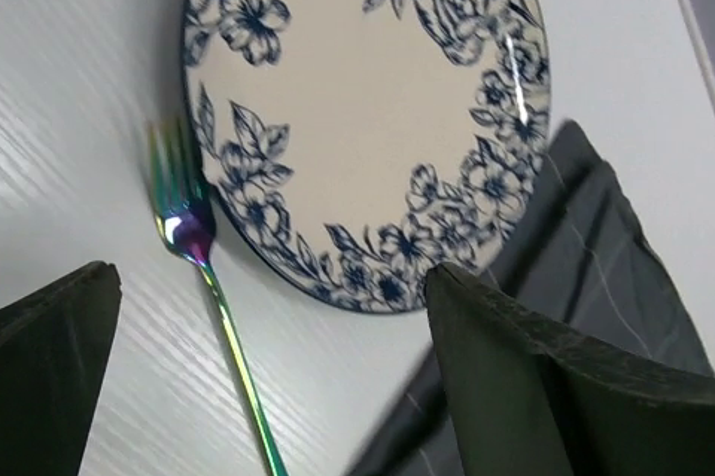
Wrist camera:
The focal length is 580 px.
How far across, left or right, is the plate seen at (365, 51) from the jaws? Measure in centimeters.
right: 3.9 cm
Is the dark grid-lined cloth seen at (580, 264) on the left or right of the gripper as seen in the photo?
right
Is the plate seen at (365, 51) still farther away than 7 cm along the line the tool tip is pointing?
yes
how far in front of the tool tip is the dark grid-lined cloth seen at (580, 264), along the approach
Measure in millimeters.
125 mm
